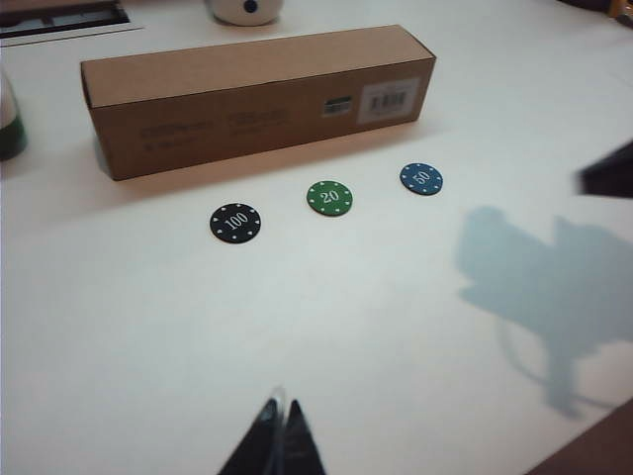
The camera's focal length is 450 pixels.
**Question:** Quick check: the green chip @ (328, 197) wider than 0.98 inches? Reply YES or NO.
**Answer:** YES

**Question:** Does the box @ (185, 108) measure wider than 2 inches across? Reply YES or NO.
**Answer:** YES

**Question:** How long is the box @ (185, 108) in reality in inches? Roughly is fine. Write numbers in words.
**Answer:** eleven inches

